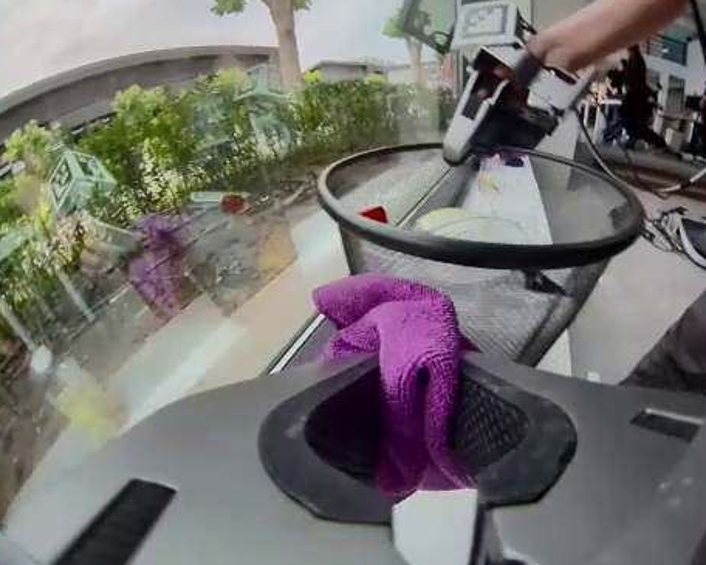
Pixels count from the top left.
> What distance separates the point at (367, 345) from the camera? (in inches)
3.9 in.
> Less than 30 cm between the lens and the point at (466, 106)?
Yes.
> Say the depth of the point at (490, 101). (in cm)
15.9 cm.
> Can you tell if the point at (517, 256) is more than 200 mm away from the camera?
No.
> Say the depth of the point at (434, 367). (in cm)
7.8 cm.
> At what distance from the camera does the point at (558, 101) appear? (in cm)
12.5 cm.
